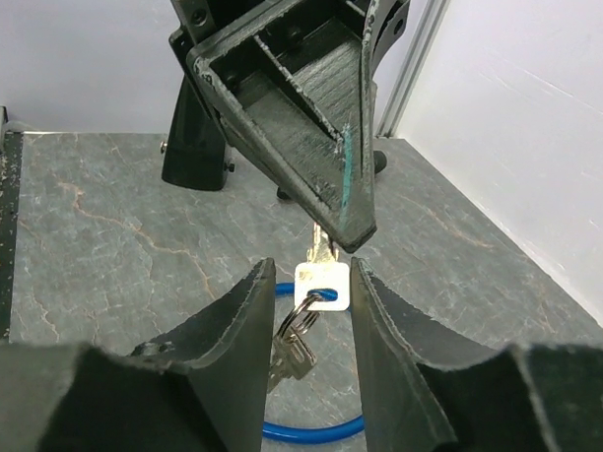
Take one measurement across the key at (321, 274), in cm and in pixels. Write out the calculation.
Real size ≈ 2.8 cm
Edge pixels: (321, 228), (321, 310)
Size in pixels = 310 - 228 = 82 px
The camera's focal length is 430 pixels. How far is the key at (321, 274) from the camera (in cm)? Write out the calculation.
Depth = focal length * real size / size in pixels = 430 * 2.8 / 82 = 14.7 cm
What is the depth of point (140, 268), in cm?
46.1
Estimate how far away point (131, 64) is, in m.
0.662
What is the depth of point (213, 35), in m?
0.149
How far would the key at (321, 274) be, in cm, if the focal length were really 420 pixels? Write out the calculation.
Depth = focal length * real size / size in pixels = 420 * 2.8 / 82 = 14.3 cm
